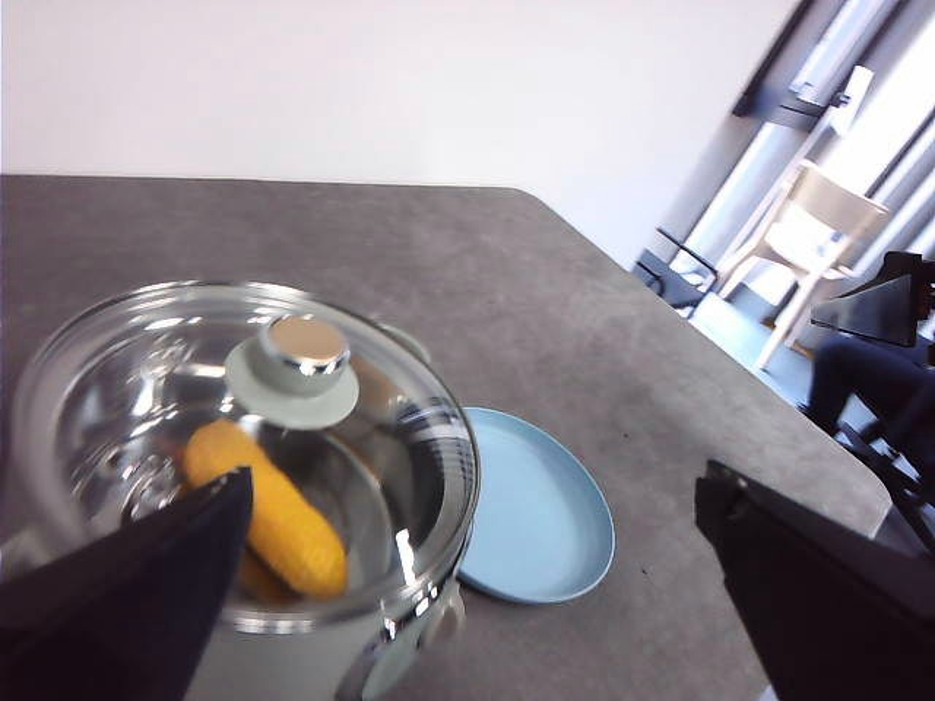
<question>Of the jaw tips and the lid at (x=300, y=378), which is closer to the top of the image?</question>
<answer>The lid at (x=300, y=378) is closer to the top edge than the jaw tips.</answer>
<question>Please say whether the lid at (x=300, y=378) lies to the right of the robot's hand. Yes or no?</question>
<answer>no</answer>
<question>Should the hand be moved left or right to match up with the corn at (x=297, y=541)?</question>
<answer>I'm going with left.</answer>
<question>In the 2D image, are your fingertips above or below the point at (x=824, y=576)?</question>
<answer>In the 2D image, the fingertips are above the point at (x=824, y=576).</answer>
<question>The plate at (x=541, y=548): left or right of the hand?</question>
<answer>Right, that's it.</answer>
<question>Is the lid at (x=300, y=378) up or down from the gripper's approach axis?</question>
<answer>To aim directly at the lid at (x=300, y=378), the end effector must shift, in its own frame, down.</answer>
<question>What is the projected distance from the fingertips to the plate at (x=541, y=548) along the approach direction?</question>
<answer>Approximately 34.2 cm.</answer>
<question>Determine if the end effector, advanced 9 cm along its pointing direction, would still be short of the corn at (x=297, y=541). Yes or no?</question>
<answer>yes</answer>
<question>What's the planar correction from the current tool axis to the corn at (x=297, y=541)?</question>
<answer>The in-plane displacement from the gripper axis to the corn at (x=297, y=541) amounts to 10.1 cm to the left and 15.8 cm down.</answer>
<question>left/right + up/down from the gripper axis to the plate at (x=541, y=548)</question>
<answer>Move 5.2 cm to the right and 27.3 cm down.</answer>
